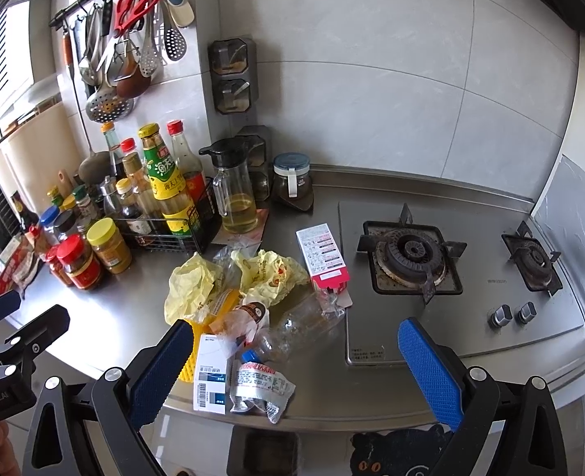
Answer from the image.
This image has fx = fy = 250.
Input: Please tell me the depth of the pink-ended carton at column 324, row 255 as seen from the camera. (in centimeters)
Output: Estimated at 40.8 centimeters.
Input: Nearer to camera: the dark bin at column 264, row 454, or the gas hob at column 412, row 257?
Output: Closer: the gas hob
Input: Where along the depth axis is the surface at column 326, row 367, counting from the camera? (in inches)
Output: The surface at column 326, row 367 sits about 13.1 inches away.
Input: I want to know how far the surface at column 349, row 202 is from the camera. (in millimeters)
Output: Maybe 603 millimeters.
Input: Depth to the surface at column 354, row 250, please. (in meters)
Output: About 0.487 meters.
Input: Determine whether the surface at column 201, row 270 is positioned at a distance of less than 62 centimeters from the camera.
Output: Yes
